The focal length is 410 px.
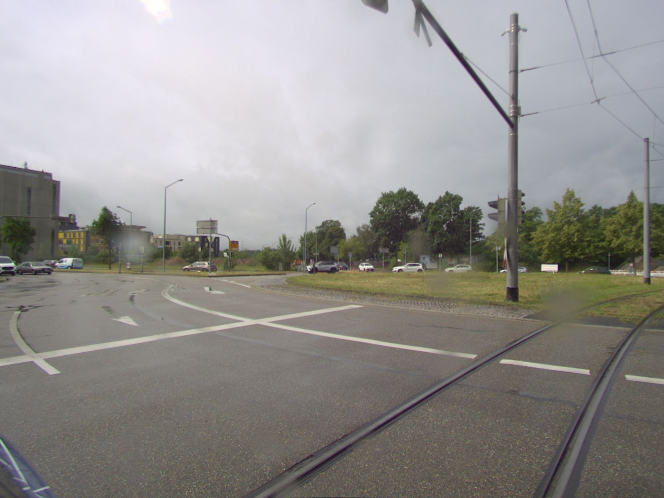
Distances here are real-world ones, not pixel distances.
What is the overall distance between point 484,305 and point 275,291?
33.0ft

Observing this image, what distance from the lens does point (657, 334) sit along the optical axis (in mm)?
8129

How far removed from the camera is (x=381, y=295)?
49.6 feet

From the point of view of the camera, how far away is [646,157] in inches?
970

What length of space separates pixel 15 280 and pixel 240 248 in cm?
2729

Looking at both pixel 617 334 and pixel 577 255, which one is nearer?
pixel 617 334

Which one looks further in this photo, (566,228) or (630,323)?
(566,228)

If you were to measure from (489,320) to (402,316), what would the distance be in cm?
215

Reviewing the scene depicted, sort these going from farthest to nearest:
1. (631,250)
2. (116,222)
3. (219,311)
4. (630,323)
(116,222) > (631,250) > (219,311) > (630,323)

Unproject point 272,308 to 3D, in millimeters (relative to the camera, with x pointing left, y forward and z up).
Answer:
(1845, 12831, -1799)

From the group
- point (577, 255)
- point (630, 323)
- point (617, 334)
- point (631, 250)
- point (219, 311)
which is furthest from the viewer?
point (577, 255)

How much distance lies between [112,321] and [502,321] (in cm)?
944

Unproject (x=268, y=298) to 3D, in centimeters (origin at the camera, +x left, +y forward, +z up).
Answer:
(254, 1667, -193)

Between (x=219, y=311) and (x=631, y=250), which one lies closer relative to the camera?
(x=219, y=311)

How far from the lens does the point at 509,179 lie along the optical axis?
12536 millimetres

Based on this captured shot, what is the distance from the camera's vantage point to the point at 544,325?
9.22m

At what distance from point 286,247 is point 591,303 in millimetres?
60135

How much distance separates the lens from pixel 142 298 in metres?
16.9

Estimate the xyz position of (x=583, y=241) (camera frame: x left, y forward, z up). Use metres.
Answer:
(-37.69, 61.67, 1.09)

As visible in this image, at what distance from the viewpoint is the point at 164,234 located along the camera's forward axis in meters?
47.1

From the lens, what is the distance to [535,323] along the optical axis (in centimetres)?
941

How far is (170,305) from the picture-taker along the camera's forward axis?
1419 centimetres

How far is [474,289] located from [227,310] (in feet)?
39.0
